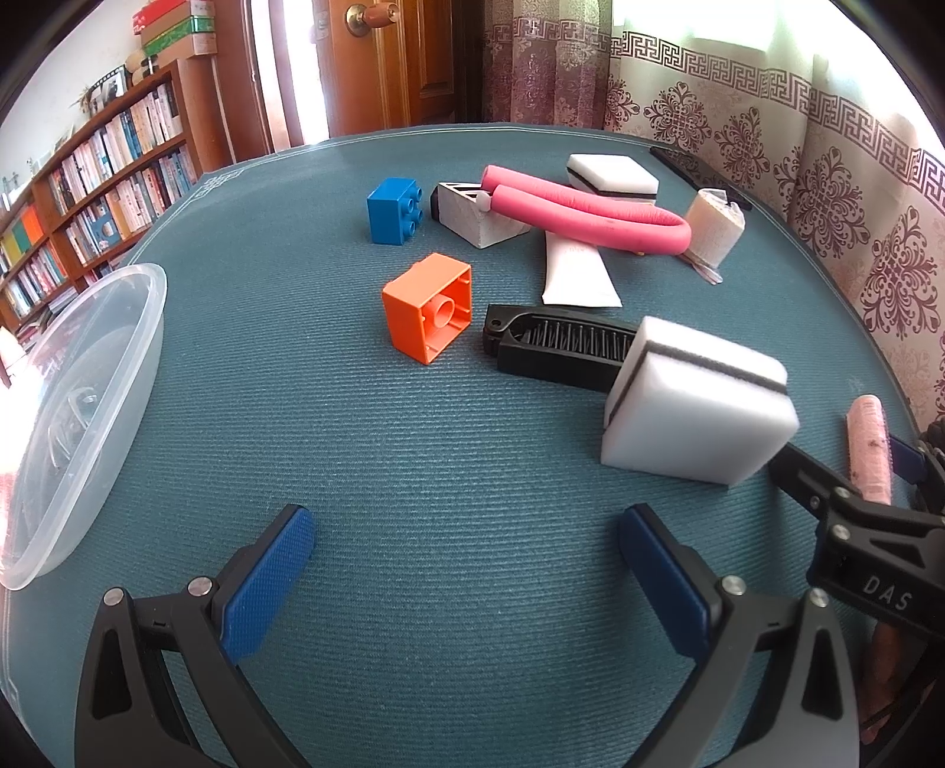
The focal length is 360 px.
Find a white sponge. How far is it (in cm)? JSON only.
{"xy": [697, 406], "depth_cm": 8.3}
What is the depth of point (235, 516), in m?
0.107
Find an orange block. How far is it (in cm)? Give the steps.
Position in the image: (428, 305)
Edges: (391, 339), (468, 264)
Size in pixels = sqrt((468 - 391)**2 + (339 - 264)**2) = 107 px
Actual size ~ 4.2 cm
Distance = focal length * actual size / size in pixels = 360 * 4.2 / 107 = 14.1 cm
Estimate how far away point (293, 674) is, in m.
0.078
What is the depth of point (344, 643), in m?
0.086
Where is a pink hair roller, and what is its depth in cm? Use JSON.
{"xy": [641, 227], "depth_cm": 14.8}
